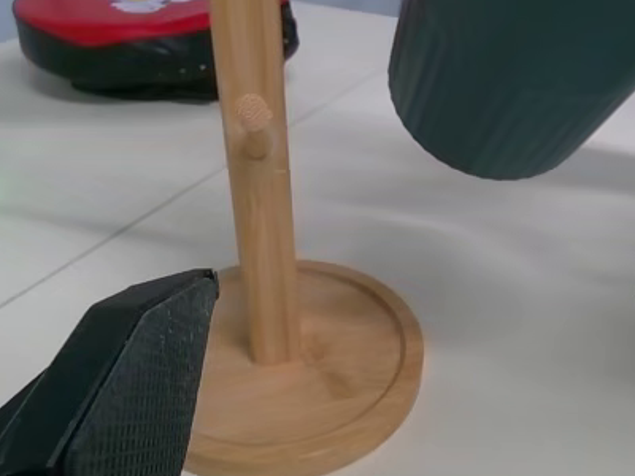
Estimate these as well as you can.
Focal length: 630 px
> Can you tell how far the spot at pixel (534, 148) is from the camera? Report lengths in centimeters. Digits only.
22.2
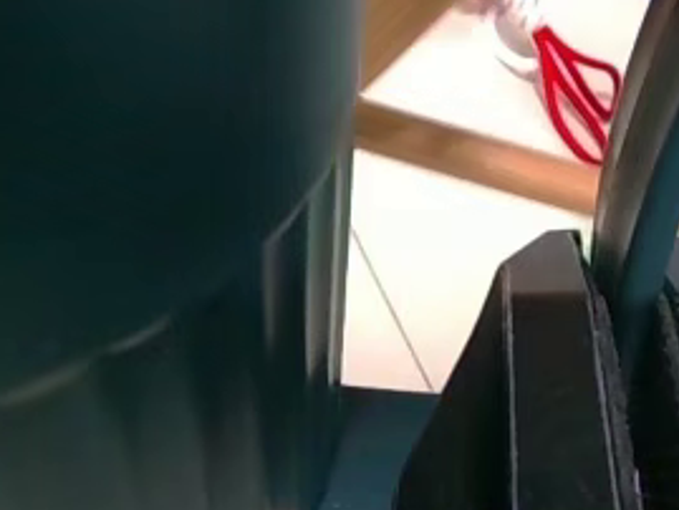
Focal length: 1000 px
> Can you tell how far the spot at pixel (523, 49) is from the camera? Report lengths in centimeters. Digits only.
46.7
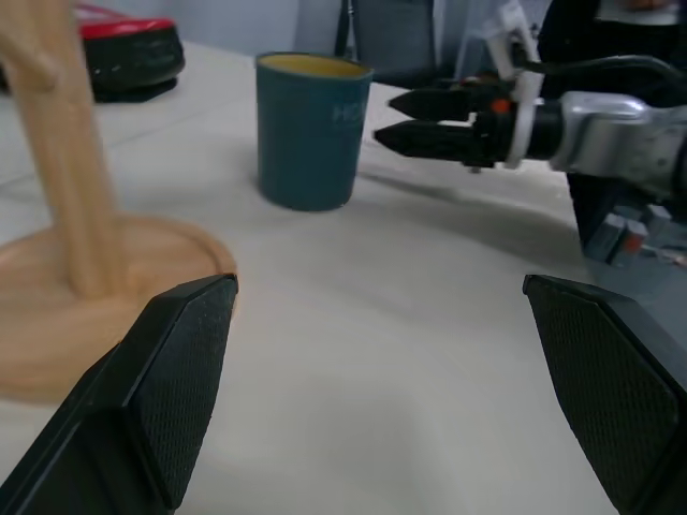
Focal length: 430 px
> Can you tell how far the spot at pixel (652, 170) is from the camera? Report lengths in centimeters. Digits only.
29.8
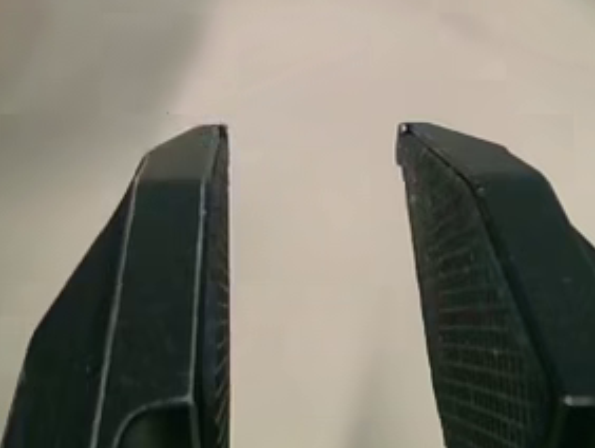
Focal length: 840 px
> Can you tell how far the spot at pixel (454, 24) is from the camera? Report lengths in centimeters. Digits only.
33.0
